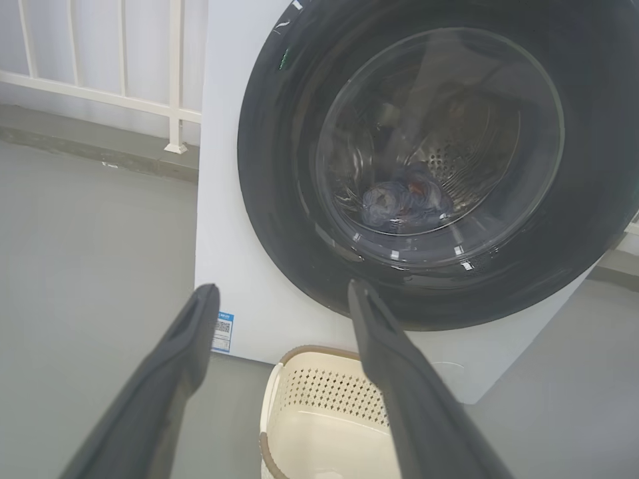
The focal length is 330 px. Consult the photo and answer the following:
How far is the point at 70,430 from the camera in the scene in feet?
1.464

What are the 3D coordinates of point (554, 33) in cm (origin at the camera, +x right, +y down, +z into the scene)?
(22.3, -19.5, 30.6)

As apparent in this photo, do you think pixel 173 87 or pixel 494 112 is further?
pixel 173 87

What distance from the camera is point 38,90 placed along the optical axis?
106.8cm

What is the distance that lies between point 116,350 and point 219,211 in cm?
36.3

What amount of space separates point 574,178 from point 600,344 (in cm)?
85.5

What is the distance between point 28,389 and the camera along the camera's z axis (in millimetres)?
474

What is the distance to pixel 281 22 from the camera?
1.009 feet

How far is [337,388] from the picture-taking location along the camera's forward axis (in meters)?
0.563

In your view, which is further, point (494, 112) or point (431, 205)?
point (431, 205)

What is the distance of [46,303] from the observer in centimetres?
61.2

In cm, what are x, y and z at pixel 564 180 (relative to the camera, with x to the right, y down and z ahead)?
(28.3, -6.8, 38.5)

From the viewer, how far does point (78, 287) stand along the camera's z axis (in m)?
0.666

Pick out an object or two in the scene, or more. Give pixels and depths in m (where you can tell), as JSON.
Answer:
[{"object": "clothes", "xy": [403, 202], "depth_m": 0.558}, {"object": "white railing", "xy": [173, 74], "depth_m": 0.963}, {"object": "steel drum", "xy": [467, 153]}, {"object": "grey kerb", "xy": [33, 129], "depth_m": 1.046}]

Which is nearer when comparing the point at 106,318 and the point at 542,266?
the point at 542,266

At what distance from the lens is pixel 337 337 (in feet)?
1.862

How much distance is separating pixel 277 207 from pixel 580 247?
1.215 ft

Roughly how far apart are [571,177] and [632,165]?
5.4 cm
